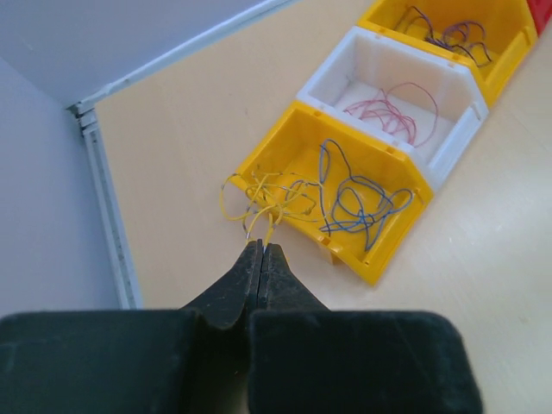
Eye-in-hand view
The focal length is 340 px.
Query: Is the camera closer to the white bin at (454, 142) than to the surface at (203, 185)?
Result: Yes
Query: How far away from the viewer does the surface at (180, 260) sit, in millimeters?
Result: 417 millimeters
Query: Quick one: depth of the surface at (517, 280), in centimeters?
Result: 33.8 centimeters
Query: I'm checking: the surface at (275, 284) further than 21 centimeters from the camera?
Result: No
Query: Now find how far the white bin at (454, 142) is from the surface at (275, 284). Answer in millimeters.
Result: 339 millimeters
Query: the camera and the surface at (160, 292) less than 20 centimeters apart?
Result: No
